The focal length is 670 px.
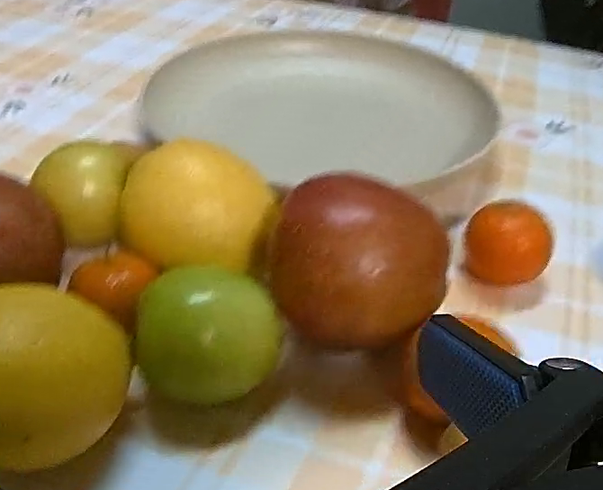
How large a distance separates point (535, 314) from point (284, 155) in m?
0.15

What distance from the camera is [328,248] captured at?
0.21m

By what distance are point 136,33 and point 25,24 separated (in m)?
0.10

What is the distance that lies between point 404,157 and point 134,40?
25.0 cm

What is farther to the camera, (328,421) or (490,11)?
(490,11)

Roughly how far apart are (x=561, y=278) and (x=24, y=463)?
0.22 m

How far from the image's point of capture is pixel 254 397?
0.23 m

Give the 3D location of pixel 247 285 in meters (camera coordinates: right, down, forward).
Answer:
(-0.017, 0.013, 0.213)

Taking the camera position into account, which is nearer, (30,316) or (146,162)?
(30,316)

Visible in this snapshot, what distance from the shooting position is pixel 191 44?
0.48 meters

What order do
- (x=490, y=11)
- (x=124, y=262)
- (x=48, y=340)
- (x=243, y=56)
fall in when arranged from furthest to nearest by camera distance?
1. (x=490, y=11)
2. (x=243, y=56)
3. (x=124, y=262)
4. (x=48, y=340)

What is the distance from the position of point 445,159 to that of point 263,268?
0.15 meters

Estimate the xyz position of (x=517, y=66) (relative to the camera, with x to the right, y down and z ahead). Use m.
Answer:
(0.167, -0.130, 0.481)

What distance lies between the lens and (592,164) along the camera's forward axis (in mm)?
362

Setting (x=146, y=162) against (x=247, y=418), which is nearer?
(x=247, y=418)

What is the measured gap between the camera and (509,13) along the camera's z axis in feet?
5.21

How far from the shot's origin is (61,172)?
10.24 inches

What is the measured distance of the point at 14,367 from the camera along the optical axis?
0.17m

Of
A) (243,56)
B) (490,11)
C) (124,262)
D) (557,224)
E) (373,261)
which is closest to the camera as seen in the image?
(373,261)

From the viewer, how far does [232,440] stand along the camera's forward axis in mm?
211

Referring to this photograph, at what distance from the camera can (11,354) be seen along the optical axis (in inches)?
6.59

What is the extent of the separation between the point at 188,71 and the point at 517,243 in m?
0.23

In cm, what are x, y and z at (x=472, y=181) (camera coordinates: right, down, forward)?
(9.0, -3.1, 34.1)
